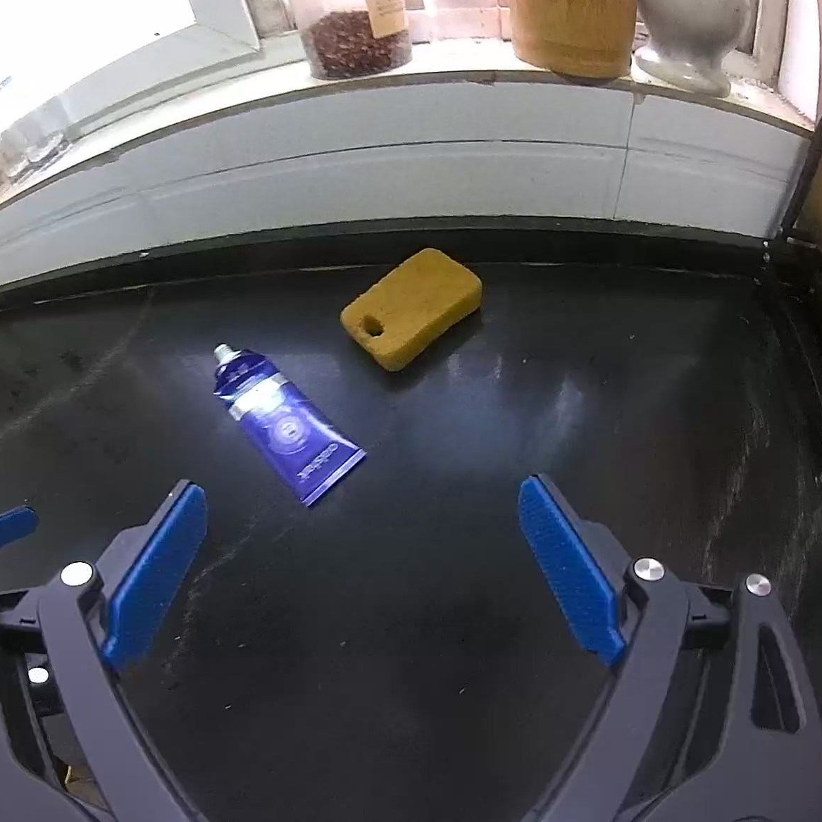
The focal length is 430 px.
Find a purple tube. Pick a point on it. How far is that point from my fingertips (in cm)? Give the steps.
Where the fingertips would meet: at (370, 489), depth ≈ 12.9 cm
Purple tube: at (310, 454), depth ≈ 29.9 cm
Forward = object depth − fingertip depth = 29.9 − 12.9 = 17.0 cm
Right of the fingertips ≈ -4.1 cm
Down from the fingertips ≈ 2.3 cm
Total distance = √(forward² + right² + down²) = √(17.0² + (-4.1)² + 2.3²) = 17.6 cm
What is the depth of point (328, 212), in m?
0.37
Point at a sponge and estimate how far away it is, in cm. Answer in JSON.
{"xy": [431, 292], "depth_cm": 32.8}
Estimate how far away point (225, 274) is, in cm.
43.4
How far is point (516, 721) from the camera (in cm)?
18.2
